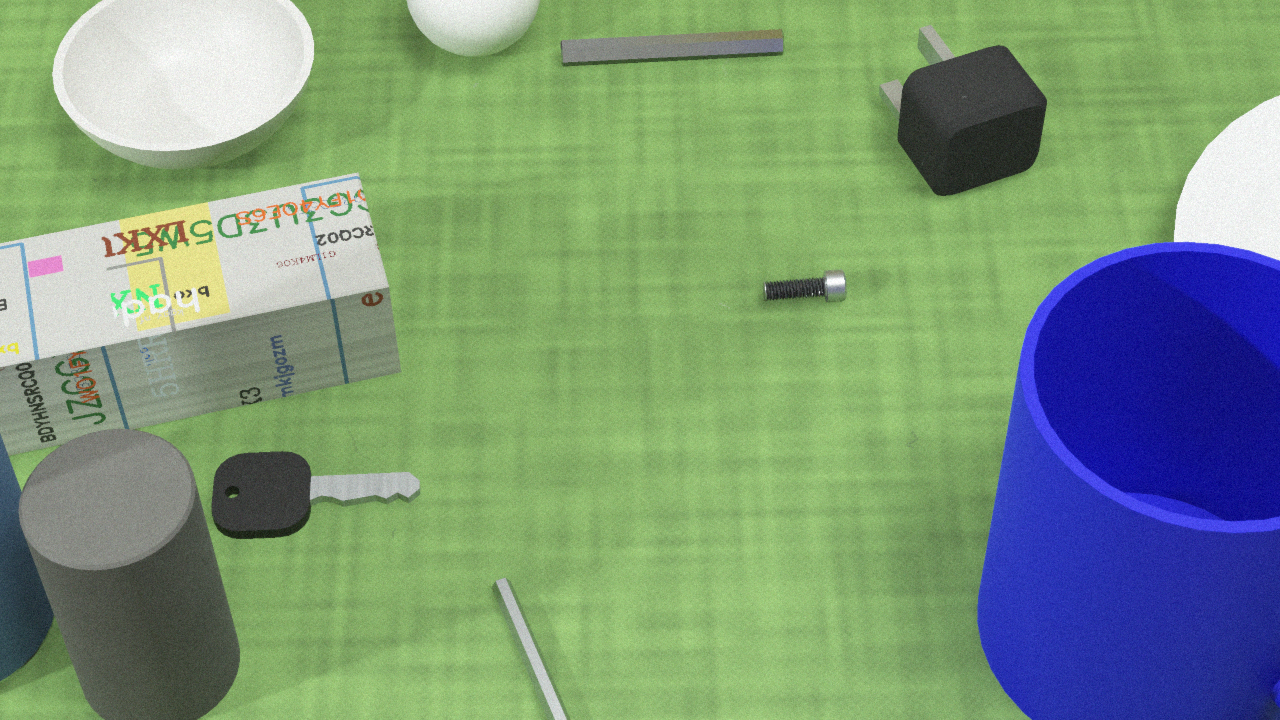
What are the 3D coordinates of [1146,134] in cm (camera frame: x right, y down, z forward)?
(15.7, -7.0, 71.4)

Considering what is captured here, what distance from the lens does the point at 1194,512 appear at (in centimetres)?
61.7

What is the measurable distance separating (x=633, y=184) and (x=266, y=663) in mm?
195

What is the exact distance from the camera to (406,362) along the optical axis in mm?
660

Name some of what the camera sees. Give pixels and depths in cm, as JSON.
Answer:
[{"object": "bowl", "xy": [183, 77], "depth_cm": 73.1}, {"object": "plug", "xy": [966, 115], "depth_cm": 67.4}]

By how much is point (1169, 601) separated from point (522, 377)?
21.1 cm

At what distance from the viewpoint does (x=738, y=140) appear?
71.5 centimetres

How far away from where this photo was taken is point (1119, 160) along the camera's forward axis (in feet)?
2.321

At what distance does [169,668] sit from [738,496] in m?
0.160

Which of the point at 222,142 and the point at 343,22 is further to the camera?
the point at 343,22

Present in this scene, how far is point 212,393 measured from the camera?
0.642m

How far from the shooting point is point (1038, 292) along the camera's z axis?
0.673 m

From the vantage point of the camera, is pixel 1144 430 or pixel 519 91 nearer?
pixel 1144 430

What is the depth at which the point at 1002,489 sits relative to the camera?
0.554 m

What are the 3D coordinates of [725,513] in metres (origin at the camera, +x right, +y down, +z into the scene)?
(0.023, 0.041, 0.624)

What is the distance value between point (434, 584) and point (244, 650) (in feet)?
0.171

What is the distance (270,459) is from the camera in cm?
63.3

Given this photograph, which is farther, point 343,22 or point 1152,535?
point 343,22
